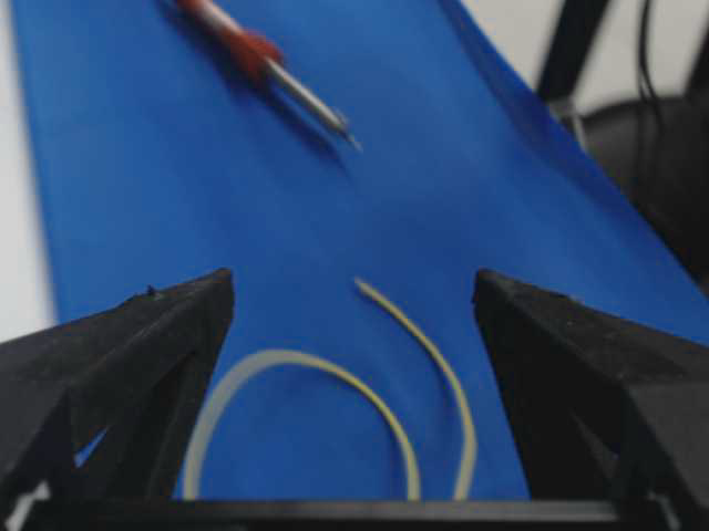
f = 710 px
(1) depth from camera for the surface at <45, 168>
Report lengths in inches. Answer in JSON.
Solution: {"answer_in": 15.6}
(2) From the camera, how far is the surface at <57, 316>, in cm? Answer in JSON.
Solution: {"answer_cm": 34.0}
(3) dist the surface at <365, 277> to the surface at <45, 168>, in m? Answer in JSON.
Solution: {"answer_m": 0.192}
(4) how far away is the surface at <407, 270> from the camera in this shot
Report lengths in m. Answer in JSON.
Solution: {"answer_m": 0.361}
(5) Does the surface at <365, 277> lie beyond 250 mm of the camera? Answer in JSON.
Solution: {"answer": true}
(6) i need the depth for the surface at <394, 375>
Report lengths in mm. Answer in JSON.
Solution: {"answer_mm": 326}
